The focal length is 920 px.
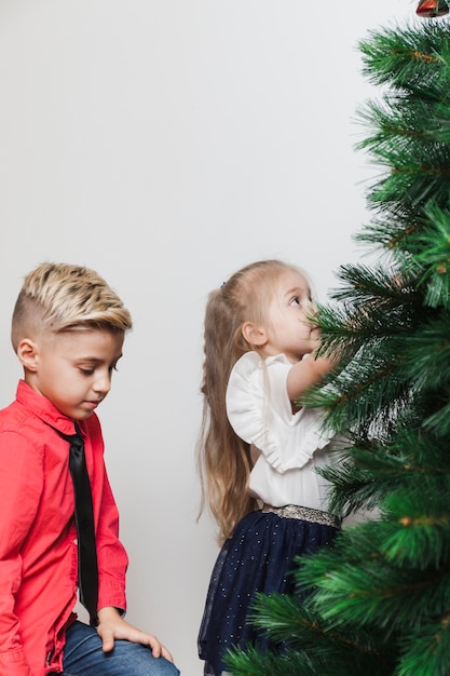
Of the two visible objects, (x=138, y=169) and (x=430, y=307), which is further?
(x=138, y=169)

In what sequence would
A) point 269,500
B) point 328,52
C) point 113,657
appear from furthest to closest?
point 328,52 → point 269,500 → point 113,657

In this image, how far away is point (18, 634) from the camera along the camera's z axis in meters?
1.34

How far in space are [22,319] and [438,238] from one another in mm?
842

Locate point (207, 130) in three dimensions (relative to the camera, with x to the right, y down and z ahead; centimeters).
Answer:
(-4, -52, 230)

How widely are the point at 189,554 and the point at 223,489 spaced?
58 centimetres

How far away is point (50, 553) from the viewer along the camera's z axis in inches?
56.4

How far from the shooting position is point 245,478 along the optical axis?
5.99 feet

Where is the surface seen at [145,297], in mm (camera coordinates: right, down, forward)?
(-206, -104, 2371)

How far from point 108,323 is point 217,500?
52 cm

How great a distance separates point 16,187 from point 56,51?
1.29 feet

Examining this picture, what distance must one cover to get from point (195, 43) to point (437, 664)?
1860mm

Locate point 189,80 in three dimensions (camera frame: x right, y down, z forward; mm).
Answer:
(-91, -654, 2334)

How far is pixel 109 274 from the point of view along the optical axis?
244 centimetres

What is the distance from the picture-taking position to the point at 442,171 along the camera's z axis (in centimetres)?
95

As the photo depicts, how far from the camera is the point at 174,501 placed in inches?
91.9

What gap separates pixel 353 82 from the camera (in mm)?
2094

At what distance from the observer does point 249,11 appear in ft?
7.34

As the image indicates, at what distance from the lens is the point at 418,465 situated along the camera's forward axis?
89 centimetres

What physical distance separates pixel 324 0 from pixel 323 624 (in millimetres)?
1578

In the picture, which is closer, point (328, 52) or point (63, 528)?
point (63, 528)

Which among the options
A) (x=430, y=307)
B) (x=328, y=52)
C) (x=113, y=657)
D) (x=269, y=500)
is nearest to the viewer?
(x=430, y=307)

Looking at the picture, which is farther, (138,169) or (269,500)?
(138,169)
